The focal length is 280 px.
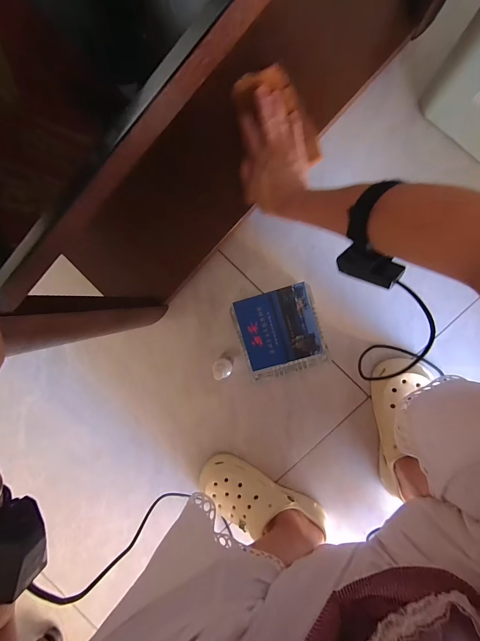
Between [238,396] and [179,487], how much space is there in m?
0.230

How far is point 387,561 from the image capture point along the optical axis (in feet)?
1.188

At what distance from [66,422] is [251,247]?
544 millimetres

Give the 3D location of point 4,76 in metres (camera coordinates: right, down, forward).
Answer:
(-0.203, -0.210, 0.243)

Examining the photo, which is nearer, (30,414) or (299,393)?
(299,393)

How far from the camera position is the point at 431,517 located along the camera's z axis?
0.315 m

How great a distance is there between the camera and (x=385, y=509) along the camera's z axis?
1.789ft

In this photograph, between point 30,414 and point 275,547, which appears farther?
point 30,414

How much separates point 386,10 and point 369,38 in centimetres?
4.1

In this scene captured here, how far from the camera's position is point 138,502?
597 millimetres

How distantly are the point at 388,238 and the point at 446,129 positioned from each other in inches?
14.47

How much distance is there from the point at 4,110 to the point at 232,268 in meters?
0.361

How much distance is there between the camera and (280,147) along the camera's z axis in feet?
1.337

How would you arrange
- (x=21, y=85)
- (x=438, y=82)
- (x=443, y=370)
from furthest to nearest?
(x=443, y=370), (x=438, y=82), (x=21, y=85)

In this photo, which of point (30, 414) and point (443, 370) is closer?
point (443, 370)

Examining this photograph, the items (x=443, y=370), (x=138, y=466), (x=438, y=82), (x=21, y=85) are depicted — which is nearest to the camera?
(x=21, y=85)

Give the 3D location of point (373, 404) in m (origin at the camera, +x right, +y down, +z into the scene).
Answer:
(0.251, 0.158, 0.529)

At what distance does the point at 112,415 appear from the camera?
24.00 inches

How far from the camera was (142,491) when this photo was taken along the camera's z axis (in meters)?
0.597

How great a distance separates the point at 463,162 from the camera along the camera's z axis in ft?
1.552

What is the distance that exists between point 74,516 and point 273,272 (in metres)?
0.683

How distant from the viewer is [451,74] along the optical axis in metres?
0.409

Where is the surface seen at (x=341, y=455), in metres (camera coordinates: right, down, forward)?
(0.198, 0.263, 0.552)
